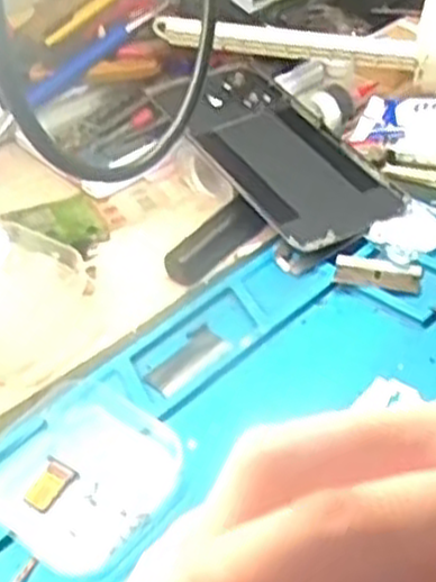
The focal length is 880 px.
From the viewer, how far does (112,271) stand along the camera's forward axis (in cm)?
43.7

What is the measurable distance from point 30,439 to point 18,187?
0.655 feet

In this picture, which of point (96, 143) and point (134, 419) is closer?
point (134, 419)

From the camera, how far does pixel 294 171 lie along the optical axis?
17.51 inches

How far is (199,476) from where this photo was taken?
32.8 cm

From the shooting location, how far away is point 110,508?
12.72 inches

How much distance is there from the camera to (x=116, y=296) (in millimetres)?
423

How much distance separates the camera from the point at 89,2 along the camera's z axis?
24.19 inches

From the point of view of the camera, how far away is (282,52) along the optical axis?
52.2 cm

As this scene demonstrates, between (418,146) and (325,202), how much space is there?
0.251 feet

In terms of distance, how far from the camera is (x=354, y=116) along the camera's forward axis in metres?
0.510

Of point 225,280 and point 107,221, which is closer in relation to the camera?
point 225,280

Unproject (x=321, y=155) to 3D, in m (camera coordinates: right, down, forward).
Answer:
(0.054, -0.071, 0.456)

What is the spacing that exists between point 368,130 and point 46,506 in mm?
280

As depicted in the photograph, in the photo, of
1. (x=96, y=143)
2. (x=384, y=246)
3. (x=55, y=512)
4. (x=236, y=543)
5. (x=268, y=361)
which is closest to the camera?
(x=236, y=543)

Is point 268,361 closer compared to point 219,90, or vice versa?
point 268,361

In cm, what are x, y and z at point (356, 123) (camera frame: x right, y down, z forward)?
(8.1, -9.9, 51.0)

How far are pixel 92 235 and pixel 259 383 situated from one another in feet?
0.473

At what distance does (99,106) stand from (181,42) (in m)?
0.065

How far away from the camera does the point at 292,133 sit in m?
0.470

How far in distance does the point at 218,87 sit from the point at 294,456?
359 mm

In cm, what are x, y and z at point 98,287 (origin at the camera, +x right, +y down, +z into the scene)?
(-5.7, -0.2, 42.7)

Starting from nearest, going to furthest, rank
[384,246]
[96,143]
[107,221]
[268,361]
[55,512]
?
[55,512]
[268,361]
[384,246]
[107,221]
[96,143]
